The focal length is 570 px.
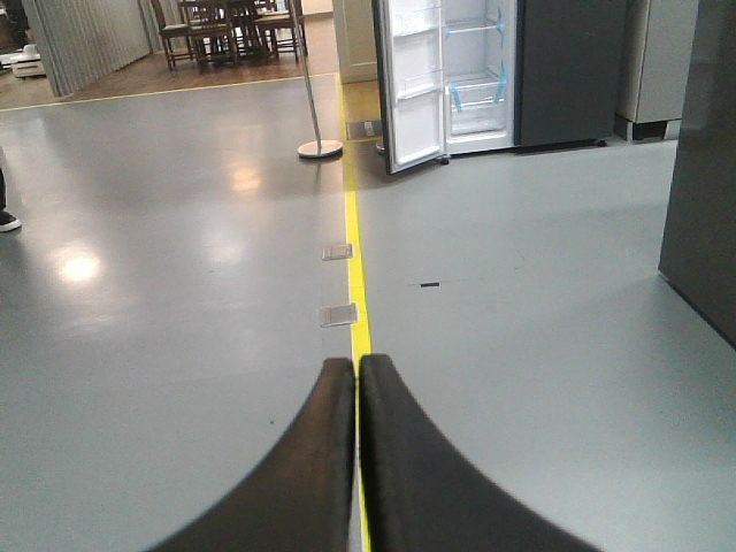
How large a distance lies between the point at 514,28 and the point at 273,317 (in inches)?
71.54

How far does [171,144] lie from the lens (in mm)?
3899

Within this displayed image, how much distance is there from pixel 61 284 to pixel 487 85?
2113 mm

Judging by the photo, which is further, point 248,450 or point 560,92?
point 560,92

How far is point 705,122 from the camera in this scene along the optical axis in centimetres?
145.1

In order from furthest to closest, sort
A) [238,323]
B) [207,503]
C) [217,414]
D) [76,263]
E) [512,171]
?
[512,171] → [76,263] → [238,323] → [217,414] → [207,503]

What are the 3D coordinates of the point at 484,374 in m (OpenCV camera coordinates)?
(0.330, 0.307, 1.440)

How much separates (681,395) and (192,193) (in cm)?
235.3

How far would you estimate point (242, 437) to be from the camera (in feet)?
4.400

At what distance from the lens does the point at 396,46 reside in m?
2.457

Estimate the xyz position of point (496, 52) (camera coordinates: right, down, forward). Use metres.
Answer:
(0.729, -1.029, 2.926)

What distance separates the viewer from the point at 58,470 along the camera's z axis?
132.0cm

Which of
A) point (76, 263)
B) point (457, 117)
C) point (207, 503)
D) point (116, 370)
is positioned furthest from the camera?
point (457, 117)

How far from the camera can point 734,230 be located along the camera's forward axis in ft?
4.574

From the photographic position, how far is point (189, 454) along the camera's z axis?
131.5 centimetres

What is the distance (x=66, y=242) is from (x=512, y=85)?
221.0 cm

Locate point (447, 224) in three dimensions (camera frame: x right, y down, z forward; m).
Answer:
(0.370, -0.110, 2.237)

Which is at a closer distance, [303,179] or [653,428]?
[653,428]

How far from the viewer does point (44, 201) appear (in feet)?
10.203

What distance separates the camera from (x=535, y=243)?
202.4 cm

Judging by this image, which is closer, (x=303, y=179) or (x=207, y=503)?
(x=207, y=503)

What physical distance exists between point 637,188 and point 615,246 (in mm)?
539
